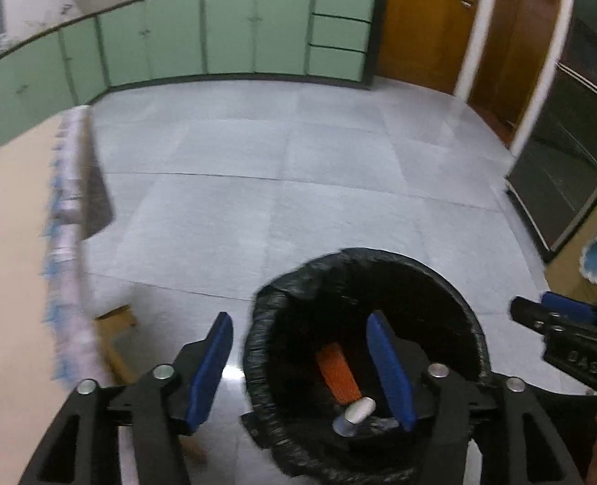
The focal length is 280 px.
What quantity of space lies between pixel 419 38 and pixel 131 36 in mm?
2282

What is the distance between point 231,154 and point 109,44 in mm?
1700

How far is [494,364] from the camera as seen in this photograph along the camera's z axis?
579 mm

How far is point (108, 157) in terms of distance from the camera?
107.3 centimetres

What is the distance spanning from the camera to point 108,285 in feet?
2.192

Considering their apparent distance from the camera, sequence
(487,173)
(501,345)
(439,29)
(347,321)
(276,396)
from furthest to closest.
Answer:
1. (439,29)
2. (487,173)
3. (501,345)
4. (347,321)
5. (276,396)

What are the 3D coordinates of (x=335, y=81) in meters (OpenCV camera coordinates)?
(0.253, -1.100, 1.679)

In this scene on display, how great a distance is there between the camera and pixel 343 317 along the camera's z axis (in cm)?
48.1

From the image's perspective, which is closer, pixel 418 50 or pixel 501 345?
pixel 501 345

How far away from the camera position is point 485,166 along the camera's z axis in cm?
122.5

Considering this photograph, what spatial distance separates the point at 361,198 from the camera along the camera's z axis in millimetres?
957

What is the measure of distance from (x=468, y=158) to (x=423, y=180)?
0.469 meters

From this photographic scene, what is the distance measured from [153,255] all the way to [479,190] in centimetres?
132.1

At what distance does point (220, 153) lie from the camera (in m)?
1.084

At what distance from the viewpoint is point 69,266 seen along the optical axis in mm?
131

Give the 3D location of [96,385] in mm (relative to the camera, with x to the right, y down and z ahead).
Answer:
(-65, 46, 64)

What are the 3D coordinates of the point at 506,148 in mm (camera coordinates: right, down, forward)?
(1434, -650, 1456)

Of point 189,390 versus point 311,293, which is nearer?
point 189,390

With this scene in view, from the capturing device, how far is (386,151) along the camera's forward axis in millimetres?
1181

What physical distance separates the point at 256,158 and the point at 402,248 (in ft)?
2.133

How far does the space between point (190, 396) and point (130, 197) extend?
1.044 metres

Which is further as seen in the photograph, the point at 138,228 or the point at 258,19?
the point at 258,19

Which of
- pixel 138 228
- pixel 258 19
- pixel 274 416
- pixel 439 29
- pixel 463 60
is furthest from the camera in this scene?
pixel 463 60
